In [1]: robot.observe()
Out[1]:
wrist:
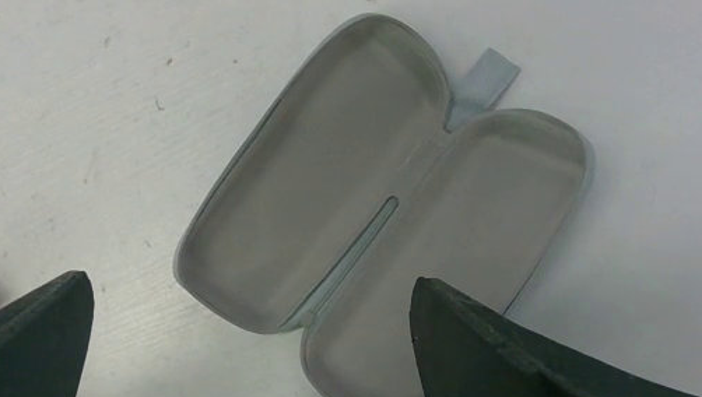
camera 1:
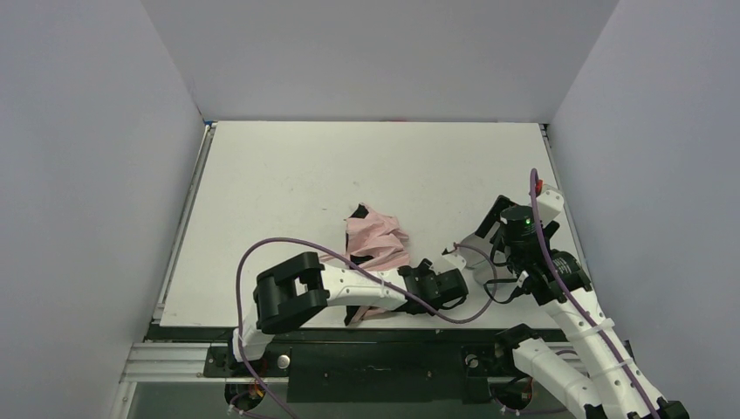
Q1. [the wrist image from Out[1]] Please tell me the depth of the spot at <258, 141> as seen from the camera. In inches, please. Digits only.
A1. 12.3

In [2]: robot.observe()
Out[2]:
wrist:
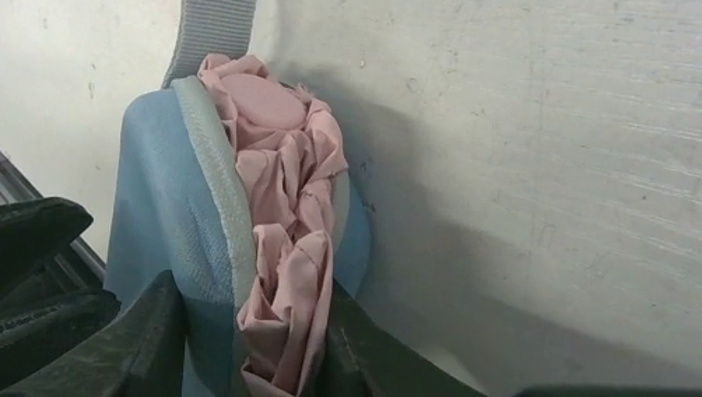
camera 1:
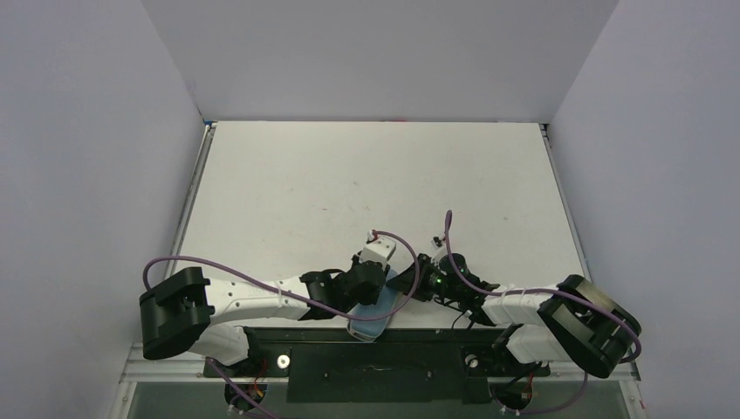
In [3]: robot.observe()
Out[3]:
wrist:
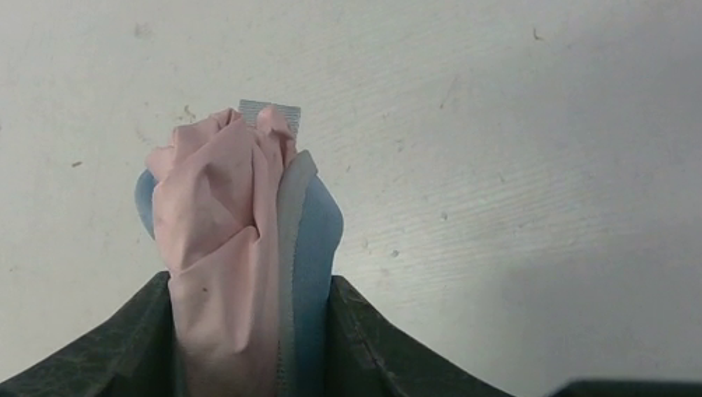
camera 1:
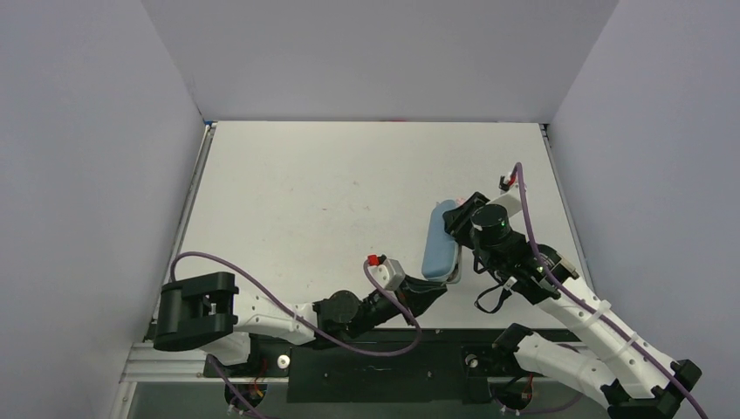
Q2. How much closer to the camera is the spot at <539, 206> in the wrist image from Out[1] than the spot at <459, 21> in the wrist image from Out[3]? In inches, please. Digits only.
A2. 2.1

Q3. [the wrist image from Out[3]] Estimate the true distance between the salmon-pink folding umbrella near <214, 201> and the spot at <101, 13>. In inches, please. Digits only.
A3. 19.2

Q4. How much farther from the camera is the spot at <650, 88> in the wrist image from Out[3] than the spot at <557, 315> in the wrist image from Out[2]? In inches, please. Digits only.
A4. 8.7

